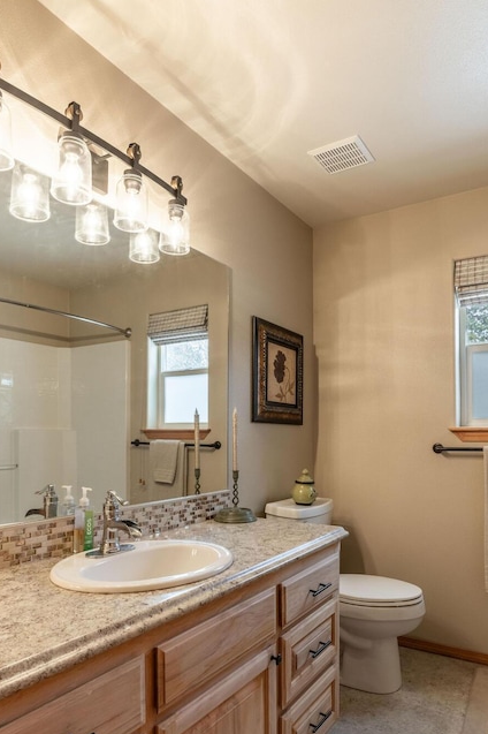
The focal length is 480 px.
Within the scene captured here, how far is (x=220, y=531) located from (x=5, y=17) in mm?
1722

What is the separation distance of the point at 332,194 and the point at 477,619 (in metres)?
2.48

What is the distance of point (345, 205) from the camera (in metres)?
2.96

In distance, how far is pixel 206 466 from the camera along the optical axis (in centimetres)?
210

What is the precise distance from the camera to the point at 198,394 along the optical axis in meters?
2.11

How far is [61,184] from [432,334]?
2050mm

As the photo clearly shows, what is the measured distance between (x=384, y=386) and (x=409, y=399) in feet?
0.54

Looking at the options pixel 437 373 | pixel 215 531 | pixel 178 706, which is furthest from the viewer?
pixel 437 373

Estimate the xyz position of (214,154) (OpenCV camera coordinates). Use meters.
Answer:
(-0.13, -0.95, 2.37)

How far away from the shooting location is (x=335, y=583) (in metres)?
1.79

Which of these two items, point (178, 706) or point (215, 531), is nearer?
point (178, 706)

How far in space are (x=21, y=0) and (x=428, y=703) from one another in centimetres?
303

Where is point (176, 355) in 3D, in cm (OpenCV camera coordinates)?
(-28, -3, 203)

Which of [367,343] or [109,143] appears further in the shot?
[367,343]

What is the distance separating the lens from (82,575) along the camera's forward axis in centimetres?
118

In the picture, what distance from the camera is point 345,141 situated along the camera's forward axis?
231cm

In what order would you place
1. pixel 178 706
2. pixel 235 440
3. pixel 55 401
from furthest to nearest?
pixel 235 440, pixel 55 401, pixel 178 706

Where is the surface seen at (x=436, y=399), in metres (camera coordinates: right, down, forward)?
(1.10, 0.20, 2.69)

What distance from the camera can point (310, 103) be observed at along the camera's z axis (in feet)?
6.84

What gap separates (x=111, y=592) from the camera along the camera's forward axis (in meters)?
1.07

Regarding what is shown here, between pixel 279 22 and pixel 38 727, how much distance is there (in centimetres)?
202

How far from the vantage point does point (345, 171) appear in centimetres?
258

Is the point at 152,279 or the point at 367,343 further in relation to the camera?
the point at 367,343
